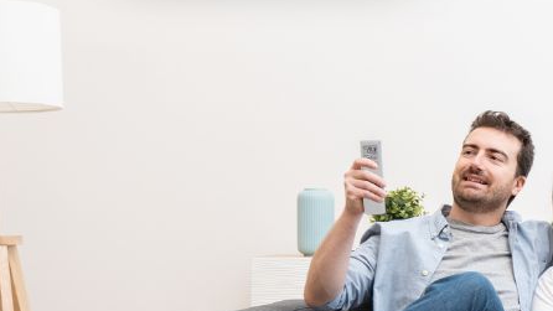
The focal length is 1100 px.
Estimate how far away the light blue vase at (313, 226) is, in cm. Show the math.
Opposite edges: (310, 188), (310, 255)
Real size ≈ 21.2 cm
Size in the image = 255 - 188 = 67 px
Depth = focal length · real size / size in the image = 1100 · 21.2 / 67 = 348.1 cm
